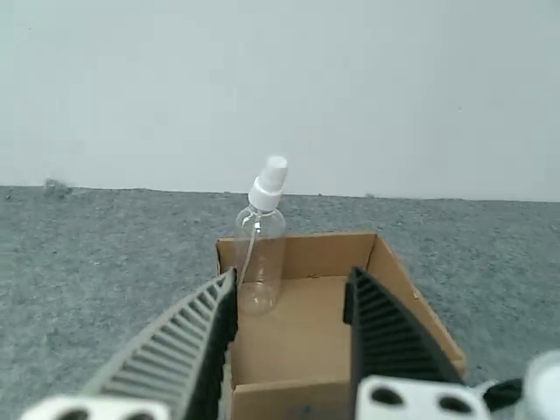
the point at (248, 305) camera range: 44.6 centimetres
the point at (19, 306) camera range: 44.0 centimetres
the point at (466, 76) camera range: 54.9 centimetres
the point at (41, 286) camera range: 46.3 centimetres
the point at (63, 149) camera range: 59.3 centimetres
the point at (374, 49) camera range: 51.7 centimetres
